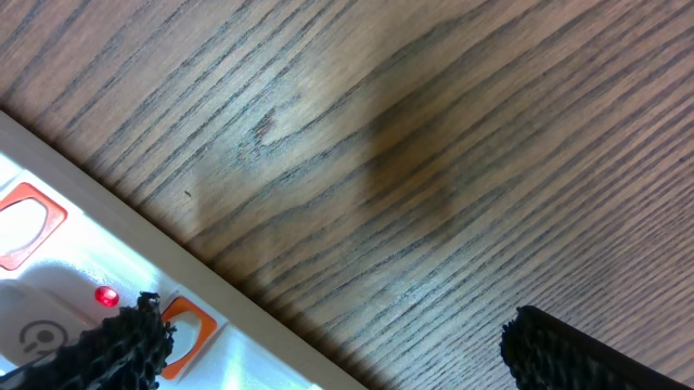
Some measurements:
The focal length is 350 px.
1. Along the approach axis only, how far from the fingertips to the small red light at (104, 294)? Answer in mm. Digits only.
7
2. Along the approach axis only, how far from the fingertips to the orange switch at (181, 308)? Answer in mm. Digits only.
10
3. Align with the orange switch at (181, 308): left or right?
left
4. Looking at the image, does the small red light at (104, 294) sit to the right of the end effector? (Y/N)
N
